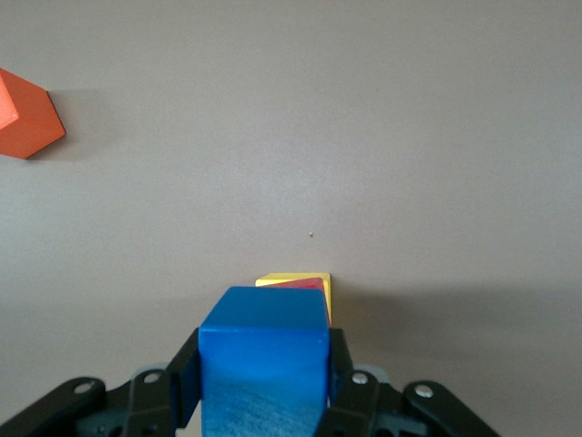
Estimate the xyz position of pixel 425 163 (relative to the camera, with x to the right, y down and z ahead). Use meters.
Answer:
(0.106, -0.044, 0.277)

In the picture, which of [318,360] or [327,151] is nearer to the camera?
[318,360]

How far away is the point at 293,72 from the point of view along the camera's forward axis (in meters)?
0.296

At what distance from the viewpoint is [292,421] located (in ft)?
0.438

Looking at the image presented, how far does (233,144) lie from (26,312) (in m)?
0.248

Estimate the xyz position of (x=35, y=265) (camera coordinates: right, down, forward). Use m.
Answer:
(-0.236, 0.044, 0.325)

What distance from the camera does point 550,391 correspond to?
256 millimetres

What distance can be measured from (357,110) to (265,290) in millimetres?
179

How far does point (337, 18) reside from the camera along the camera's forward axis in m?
0.293

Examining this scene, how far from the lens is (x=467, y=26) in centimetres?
27.7

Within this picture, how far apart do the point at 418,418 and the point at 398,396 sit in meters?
0.012

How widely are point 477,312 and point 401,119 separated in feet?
0.530

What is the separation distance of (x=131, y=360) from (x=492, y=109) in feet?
1.193

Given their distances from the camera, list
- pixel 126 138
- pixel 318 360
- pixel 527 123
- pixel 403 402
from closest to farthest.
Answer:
1. pixel 403 402
2. pixel 318 360
3. pixel 527 123
4. pixel 126 138

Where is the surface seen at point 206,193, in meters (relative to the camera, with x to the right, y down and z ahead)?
(-0.073, -0.021, 0.303)

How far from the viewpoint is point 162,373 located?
0.116m

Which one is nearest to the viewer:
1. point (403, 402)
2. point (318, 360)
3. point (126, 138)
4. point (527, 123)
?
point (403, 402)

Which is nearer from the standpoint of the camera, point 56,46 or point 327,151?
point 327,151

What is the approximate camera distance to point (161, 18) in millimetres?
317

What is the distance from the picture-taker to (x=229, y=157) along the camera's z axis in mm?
301

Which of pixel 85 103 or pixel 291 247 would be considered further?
pixel 85 103

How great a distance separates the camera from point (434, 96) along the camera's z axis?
0.278 meters

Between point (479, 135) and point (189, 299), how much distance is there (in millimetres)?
271
